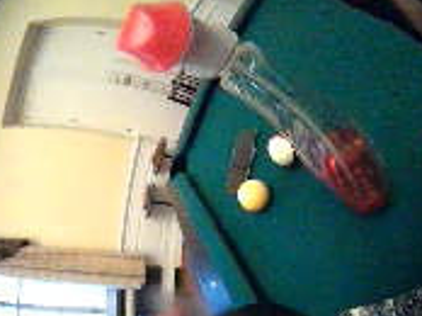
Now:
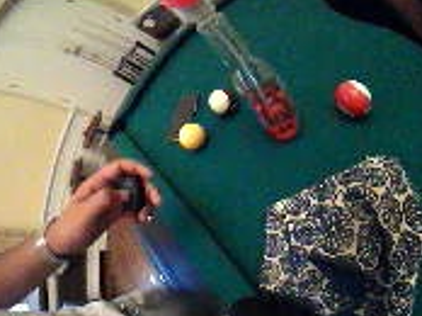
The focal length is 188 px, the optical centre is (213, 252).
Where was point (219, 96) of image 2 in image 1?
[279, 144]
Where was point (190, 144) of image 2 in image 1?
[251, 207]
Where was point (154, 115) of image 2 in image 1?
[211, 155]
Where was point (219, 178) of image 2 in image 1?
[286, 252]
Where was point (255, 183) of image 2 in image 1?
[329, 269]
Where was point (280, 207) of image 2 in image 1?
out of view
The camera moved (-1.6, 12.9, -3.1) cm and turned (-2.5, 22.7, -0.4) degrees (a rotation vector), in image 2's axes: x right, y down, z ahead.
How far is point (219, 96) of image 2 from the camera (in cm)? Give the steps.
Same point in image 1: (279, 144)
Lens distortion: too large to triangulate
Depth: about 29.6 cm
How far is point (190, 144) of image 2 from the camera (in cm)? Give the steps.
Same point in image 1: (251, 207)
Lens distortion: too large to triangulate
Depth: about 35.5 cm
